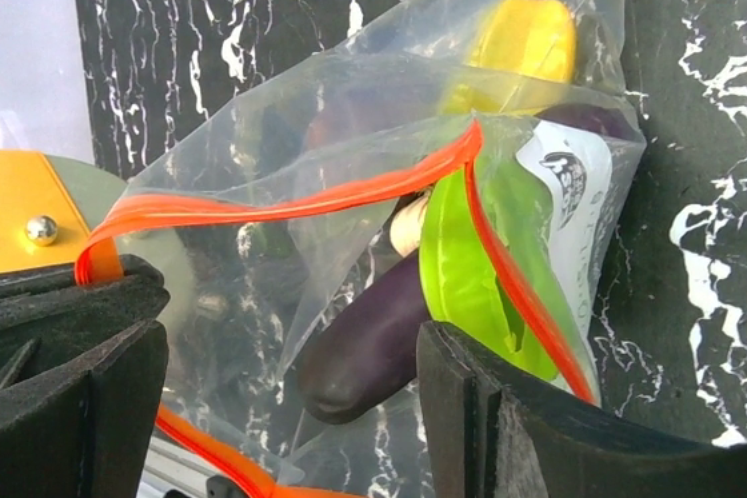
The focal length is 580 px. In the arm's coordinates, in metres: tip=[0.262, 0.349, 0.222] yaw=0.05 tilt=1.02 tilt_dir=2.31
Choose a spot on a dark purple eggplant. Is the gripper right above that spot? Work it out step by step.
Dark purple eggplant: at (358, 359)
Where the gripper would land: (588, 255)
Offset right in the image ≈ -0.058 m
Offset up in the image ≈ -0.042 m
Image right, in the arm's axes = (cos(yaw), sin(yaw)) = (cos(0.05), sin(0.05)) = (0.999, 0.050)
Image up, in the arm's axes = (-sin(yaw), cos(yaw)) = (-0.050, 0.999)
Move = offset right × image right + offset up × image up = -0.058 × (0.999, 0.050) + (-0.042) × (-0.050, 0.999) = (-0.056, -0.045) m
Goal = tip + move = (0.262, 0.349) + (-0.056, -0.045) = (0.206, 0.304) m
Distance to move = √((-0.056)² + (-0.045)²) = 0.072 m
Lined up (within 0.02 m)? 0.072 ≥ 0.02, so no
